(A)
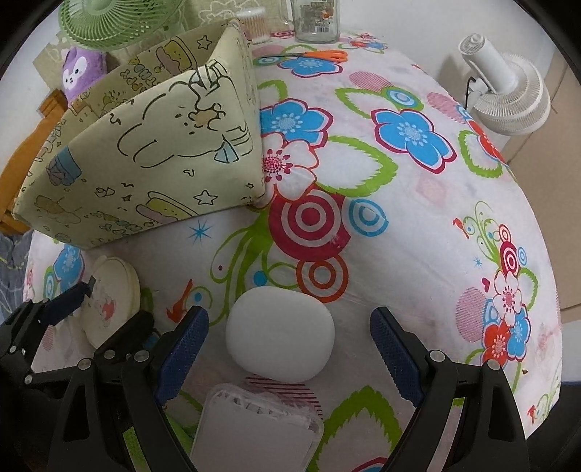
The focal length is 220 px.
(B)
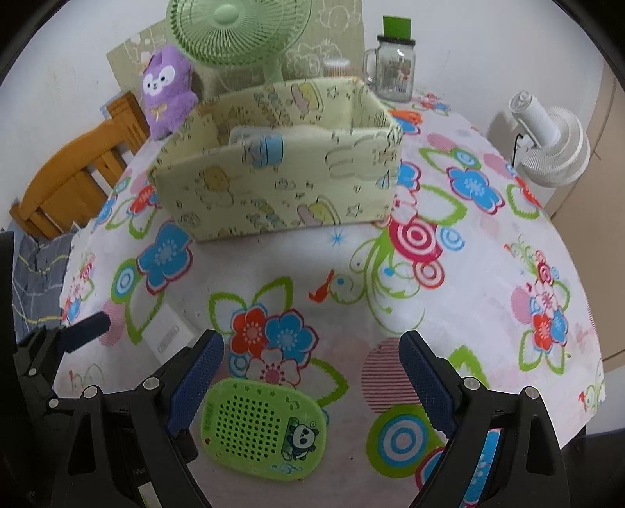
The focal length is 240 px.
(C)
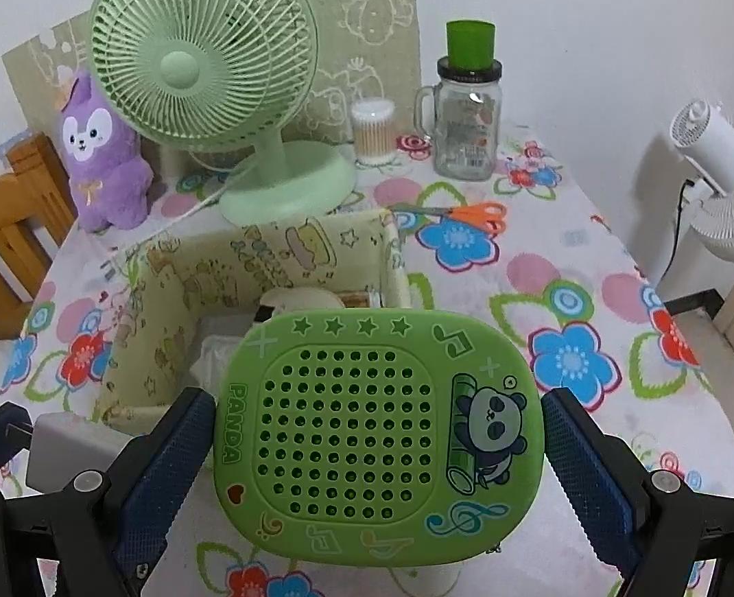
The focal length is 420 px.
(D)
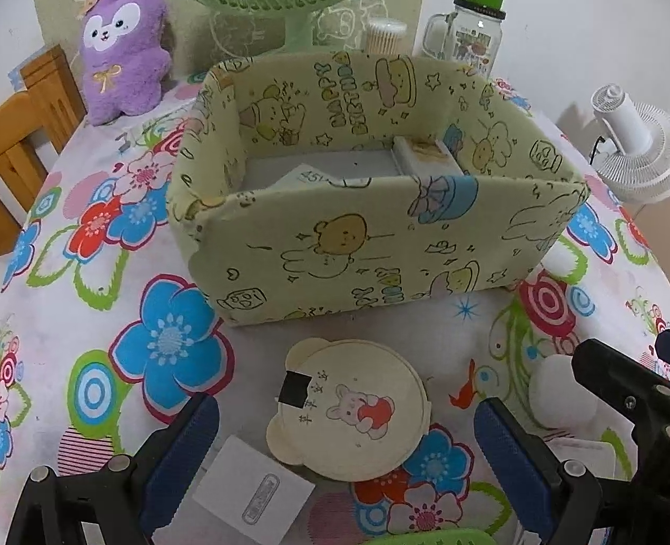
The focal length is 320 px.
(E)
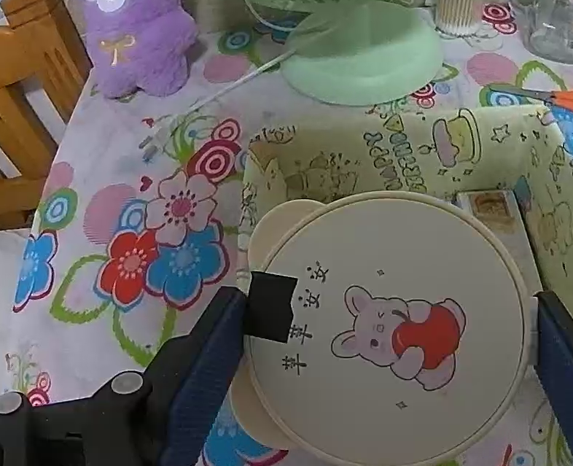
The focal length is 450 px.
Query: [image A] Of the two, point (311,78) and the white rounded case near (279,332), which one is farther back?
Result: Point (311,78), I'd say.
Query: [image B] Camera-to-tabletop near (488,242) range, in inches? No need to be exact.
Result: Estimated at 8 inches.
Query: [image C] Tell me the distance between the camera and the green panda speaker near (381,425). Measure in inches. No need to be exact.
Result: Roughly 4 inches from the viewpoint.
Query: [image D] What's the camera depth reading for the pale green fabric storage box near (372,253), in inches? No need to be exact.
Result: I'd say 5 inches.
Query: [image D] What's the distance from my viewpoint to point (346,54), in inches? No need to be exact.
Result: Approximately 8 inches.
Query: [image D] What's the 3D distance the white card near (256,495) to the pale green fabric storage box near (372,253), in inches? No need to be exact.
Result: My estimate is 5 inches.
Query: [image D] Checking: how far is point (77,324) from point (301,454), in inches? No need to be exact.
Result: Roughly 7 inches in a straight line.
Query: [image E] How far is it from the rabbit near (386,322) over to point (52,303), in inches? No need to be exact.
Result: 14 inches or so.
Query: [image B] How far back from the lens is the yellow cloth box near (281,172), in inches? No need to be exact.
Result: The camera is 6 inches from the yellow cloth box near (281,172).
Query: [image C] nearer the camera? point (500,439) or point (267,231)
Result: Pretty sure it's point (500,439).
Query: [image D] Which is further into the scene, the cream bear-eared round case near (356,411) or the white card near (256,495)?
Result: The cream bear-eared round case is the more distant one.
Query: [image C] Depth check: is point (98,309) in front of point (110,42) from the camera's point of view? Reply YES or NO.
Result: NO.
